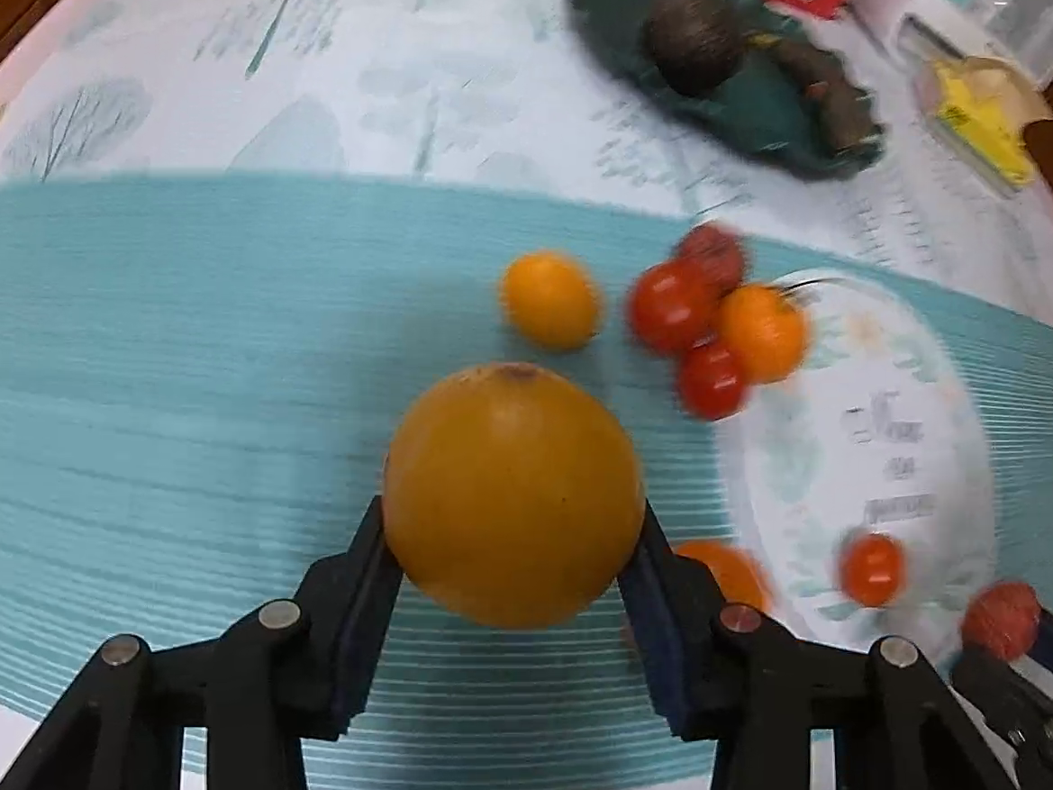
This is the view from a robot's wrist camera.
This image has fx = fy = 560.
Question: If the lens is focused on the smaller orange at pixel (551, 304), should I tell the photographer to turn the focus nearer or farther to sharpen the large yellow-orange fruit at pixel (512, 478)?
Answer: Nearer

Question: At a constant speed, which of the smaller orange at pixel (551, 304) or the large yellow-orange fruit at pixel (512, 478) would the camera reach sooner if heading straight for it?
Answer: The large yellow-orange fruit

